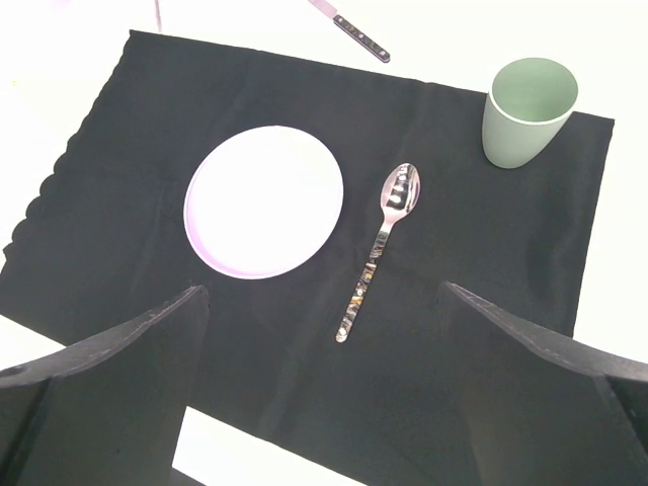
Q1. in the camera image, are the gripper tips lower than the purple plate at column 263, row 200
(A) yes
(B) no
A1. A

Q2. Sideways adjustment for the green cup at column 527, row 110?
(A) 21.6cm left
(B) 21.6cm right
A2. B

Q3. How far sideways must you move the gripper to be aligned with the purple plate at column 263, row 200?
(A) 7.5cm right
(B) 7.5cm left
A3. B

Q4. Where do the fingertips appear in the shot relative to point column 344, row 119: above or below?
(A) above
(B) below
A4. B

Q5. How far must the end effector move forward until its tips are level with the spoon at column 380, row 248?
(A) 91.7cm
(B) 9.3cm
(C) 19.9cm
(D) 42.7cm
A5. C

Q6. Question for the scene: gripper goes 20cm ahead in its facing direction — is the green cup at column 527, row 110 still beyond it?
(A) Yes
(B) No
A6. A

